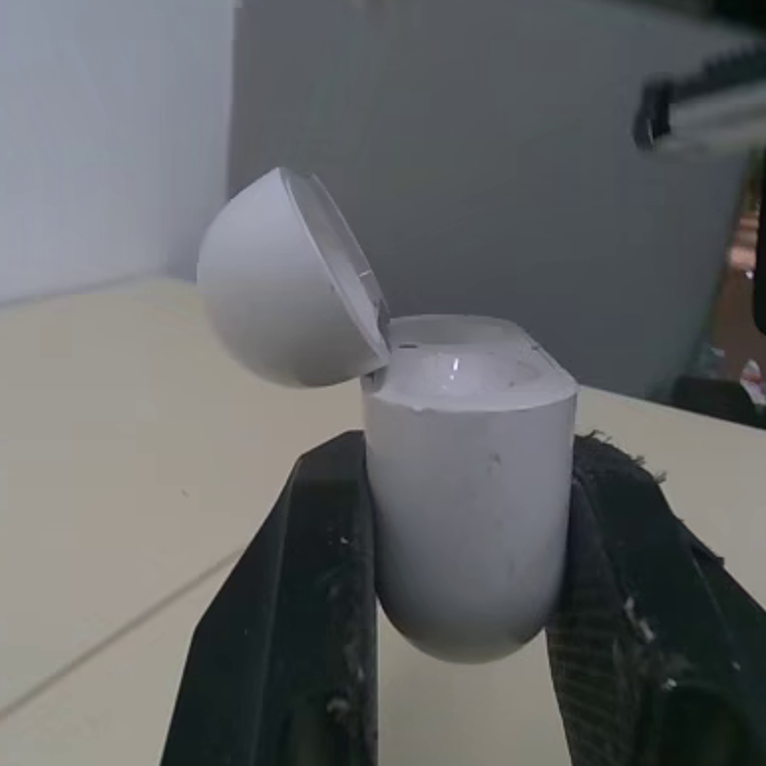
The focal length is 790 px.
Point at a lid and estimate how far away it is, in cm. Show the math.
Pixel: (295, 305)
Edges: (240, 194), (334, 382)
Apparent size = sqrt((334 - 240)^2 + (382 - 194)^2) = 210 px
Real size: about 2.0 cm
Depth = focal length * real size / apparent size = 790 * 2.0 / 210 = 7.5 cm
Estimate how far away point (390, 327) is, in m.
0.08
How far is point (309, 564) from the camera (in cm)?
6.7
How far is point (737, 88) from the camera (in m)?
0.12
